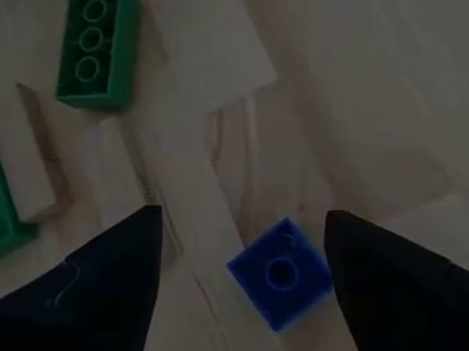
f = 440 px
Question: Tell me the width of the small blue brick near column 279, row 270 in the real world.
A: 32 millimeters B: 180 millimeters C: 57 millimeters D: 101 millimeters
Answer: A: 32 millimeters

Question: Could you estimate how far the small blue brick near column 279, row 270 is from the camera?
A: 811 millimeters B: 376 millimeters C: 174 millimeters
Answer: C: 174 millimeters

